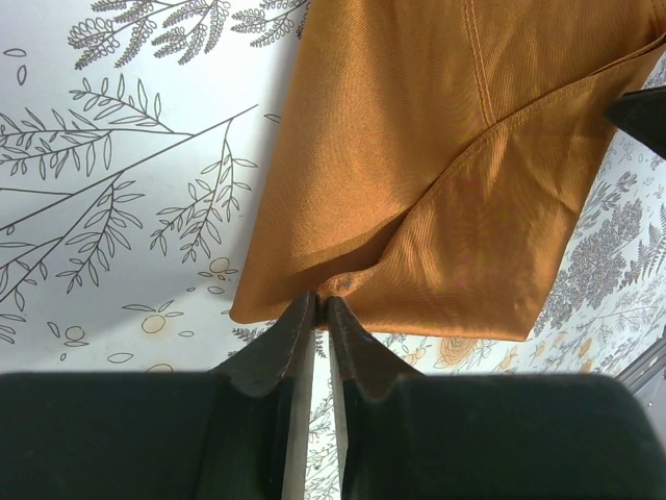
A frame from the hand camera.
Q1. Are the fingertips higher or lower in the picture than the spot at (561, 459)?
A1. Higher

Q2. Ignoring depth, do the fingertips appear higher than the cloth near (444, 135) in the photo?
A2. No

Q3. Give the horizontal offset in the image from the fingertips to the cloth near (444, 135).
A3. Right: 2.3 inches

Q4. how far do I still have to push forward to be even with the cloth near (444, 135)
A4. 3.4 inches

